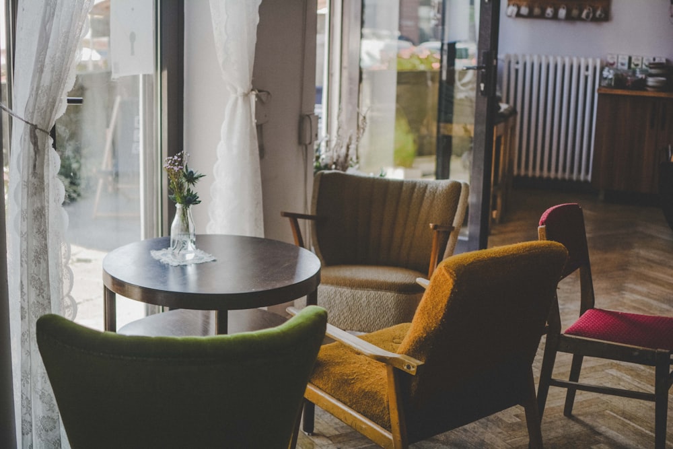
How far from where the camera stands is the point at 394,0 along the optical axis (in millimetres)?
4773

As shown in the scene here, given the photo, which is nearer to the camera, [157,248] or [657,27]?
[157,248]

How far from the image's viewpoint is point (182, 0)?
320 cm

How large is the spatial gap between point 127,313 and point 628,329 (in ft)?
6.69

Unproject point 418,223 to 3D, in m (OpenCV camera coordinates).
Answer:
(0.36, -0.01, 3.32)

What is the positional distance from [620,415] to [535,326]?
40.5 inches

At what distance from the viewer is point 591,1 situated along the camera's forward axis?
269 inches

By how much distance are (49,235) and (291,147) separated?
170cm

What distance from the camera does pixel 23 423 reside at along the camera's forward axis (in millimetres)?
2264

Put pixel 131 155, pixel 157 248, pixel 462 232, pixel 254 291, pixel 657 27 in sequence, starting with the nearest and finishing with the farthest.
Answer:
pixel 254 291, pixel 157 248, pixel 131 155, pixel 462 232, pixel 657 27

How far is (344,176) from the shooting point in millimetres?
3404

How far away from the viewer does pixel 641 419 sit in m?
2.83

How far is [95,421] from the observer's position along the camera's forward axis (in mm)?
1403

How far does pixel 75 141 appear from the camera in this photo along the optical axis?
286 centimetres

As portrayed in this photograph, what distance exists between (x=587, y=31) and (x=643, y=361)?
5.21 metres

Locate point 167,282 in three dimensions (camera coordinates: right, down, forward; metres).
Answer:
(-0.50, 0.17, 2.26)

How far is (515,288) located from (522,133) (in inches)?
216

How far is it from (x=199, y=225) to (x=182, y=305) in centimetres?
130

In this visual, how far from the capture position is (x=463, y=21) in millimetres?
4566

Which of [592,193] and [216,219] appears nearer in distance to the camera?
[216,219]

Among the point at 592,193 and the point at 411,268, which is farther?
the point at 592,193

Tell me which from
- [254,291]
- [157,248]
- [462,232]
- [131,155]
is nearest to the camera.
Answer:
[254,291]

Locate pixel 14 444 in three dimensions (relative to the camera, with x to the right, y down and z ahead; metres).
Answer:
(-1.01, 0.69, 2.39)
